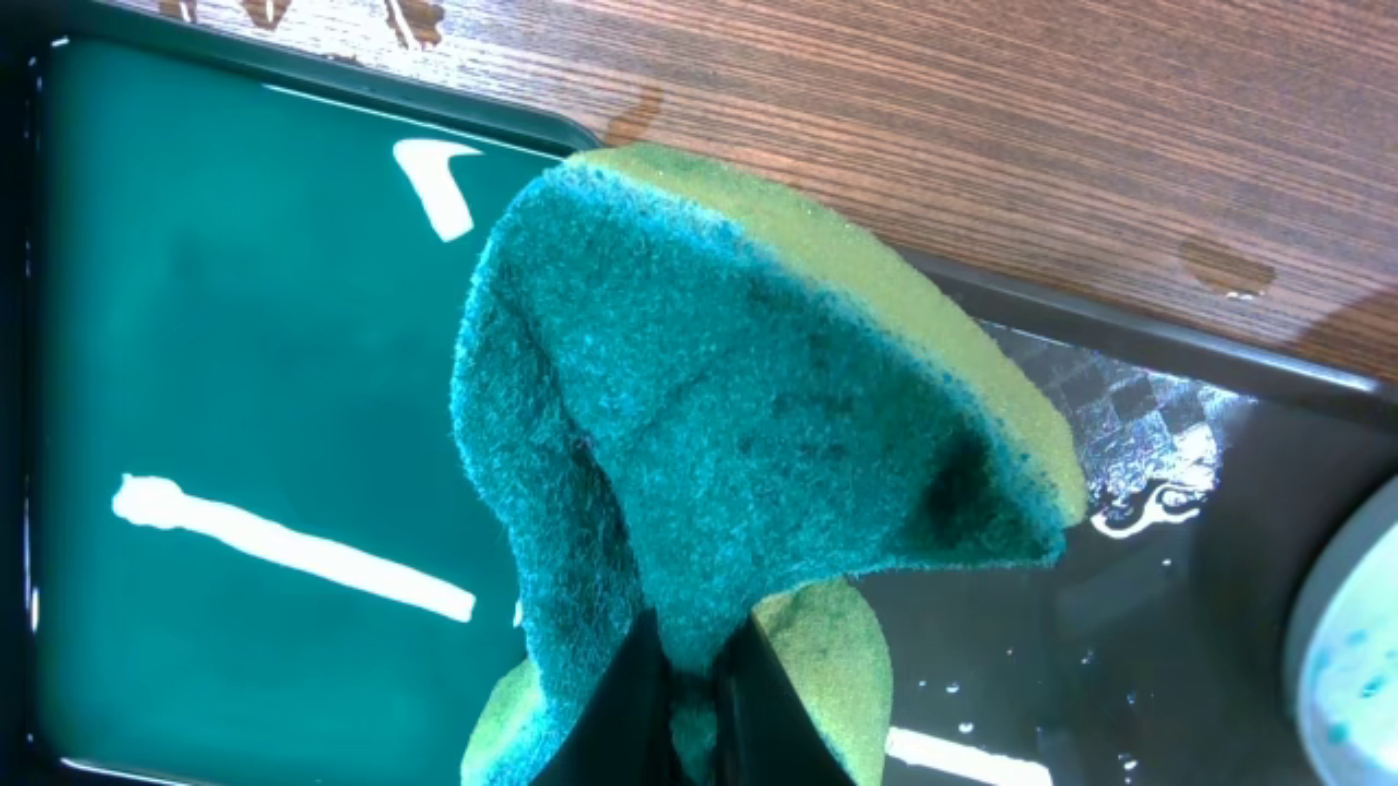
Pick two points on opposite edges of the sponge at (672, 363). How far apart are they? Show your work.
Actual span ≈ 5.3 cm
Edges: (585, 154), (769, 595)
Apparent span = sqrt((769 - 585)^2 + (595 - 154)^2) = 478 px
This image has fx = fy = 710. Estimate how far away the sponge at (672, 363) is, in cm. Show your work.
Distance = focal length * actual span / apparent span = 710 * 5.3 / 478 = 7.9 cm
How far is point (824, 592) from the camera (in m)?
0.113
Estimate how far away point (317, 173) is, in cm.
20.9
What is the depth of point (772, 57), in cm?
20.4
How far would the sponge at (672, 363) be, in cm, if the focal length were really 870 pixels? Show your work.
Distance = focal length * actual span / apparent span = 870 * 5.3 / 478 = 9.6 cm
